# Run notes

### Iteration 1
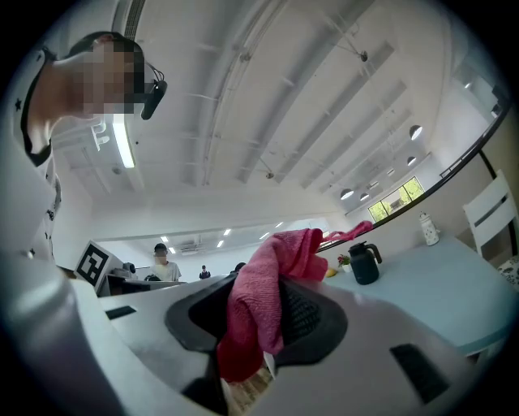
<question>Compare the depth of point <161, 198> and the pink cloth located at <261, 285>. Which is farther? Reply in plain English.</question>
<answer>As for point <161, 198> and the pink cloth located at <261, 285>, the farther away is point <161, 198>.</answer>
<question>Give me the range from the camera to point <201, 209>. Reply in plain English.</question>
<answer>In this image, the depth of point <201, 209> is roughly 9.2 feet.</answer>
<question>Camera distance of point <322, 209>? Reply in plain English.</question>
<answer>Point <322, 209> sits 17.2 feet from the camera.</answer>

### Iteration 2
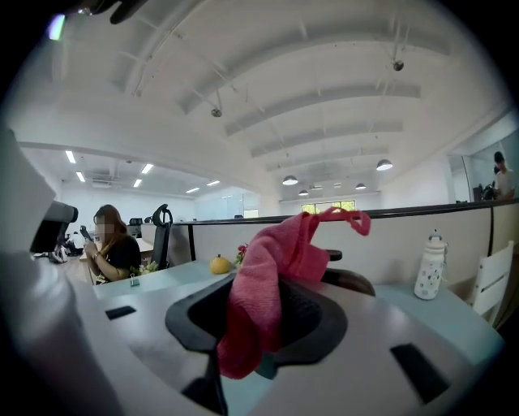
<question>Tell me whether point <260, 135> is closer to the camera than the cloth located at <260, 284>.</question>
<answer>No.</answer>
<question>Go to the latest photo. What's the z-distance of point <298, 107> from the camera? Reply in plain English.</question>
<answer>In camera coordinates, point <298, 107> has a depth of 7.7 feet.</answer>
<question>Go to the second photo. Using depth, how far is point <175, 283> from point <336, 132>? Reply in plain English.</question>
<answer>A string stretched from point <175, 283> to point <336, 132> would measure 15.9 feet.</answer>

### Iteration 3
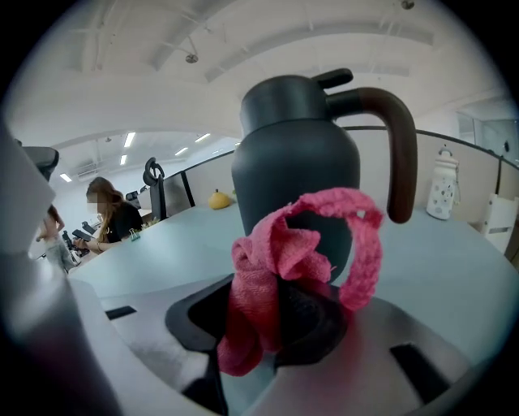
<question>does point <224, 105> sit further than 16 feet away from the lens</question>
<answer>No.</answer>
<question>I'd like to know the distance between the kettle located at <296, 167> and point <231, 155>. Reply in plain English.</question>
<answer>A string stretched from the kettle located at <296, 167> to point <231, 155> would measure 1.7 feet.</answer>
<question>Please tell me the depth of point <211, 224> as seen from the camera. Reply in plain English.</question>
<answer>Point <211, 224> appears at a camera distance of 1.2 feet.</answer>
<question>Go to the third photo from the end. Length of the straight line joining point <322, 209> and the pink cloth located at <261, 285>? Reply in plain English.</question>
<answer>The direct distance between point <322, 209> and the pink cloth located at <261, 285> works out to 19.4 feet.</answer>
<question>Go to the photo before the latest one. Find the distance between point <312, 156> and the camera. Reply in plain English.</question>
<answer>From the lens, point <312, 156> is about 14.6 feet away.</answer>
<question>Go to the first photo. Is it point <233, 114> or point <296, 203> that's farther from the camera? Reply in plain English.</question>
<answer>In terms of distance to the camera, between point <233, 114> and point <296, 203> the larger belongs to point <296, 203>.</answer>
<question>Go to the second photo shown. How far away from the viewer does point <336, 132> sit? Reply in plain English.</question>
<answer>The distance from the camera to point <336, 132> comes out to 10.2 feet.</answer>
